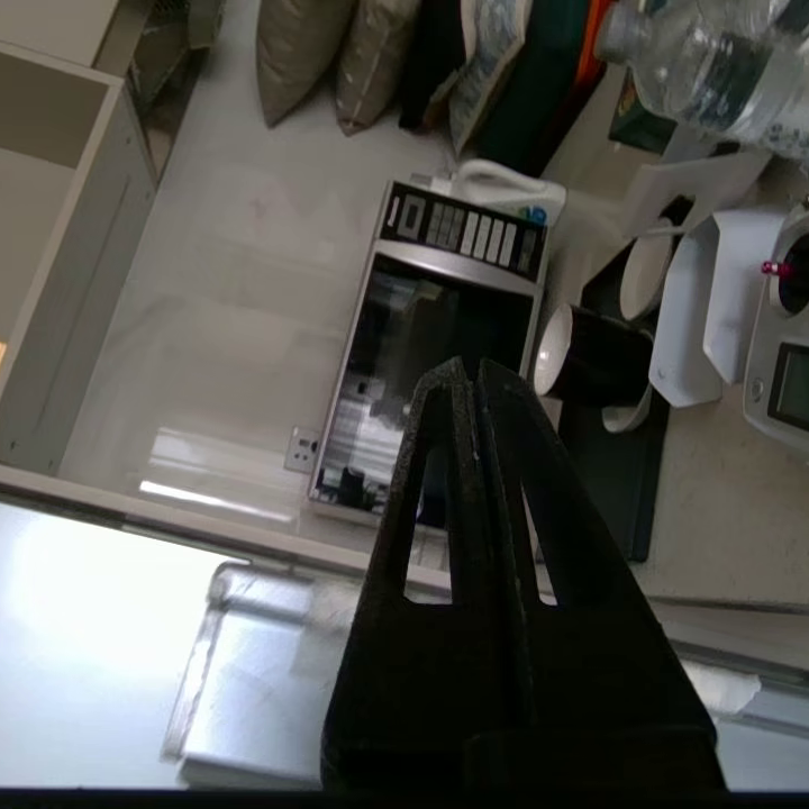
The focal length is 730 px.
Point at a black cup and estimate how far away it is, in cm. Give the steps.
Position in the image: (594, 352)
Edges: (583, 405), (606, 317)
Size in the image = sqrt((606 - 583)^2 + (405 - 317)^2) = 91 px
Actual size: about 9.0 cm
Depth = focal length * actual size / size in the image = 730 * 9.0 / 91 = 72.2 cm
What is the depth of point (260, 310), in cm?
142.0
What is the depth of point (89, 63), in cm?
111.1
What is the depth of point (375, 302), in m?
1.062
